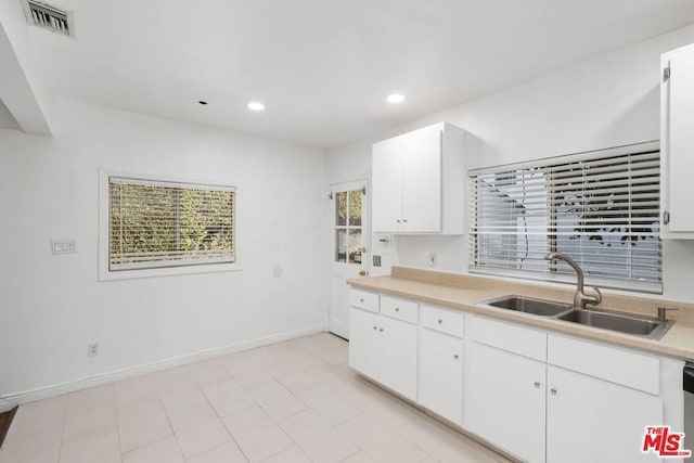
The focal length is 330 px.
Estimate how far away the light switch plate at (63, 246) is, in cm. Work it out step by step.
Edge pixels: (51, 247), (76, 246)
Real size ~ 22.2 cm
Apparent size = sqrt((76 - 51)**2 + (247 - 246)**2) = 25 px
Distance from the camera = focal length * real size / apparent size = 330 * 22.2 / 25 = 293.0 cm
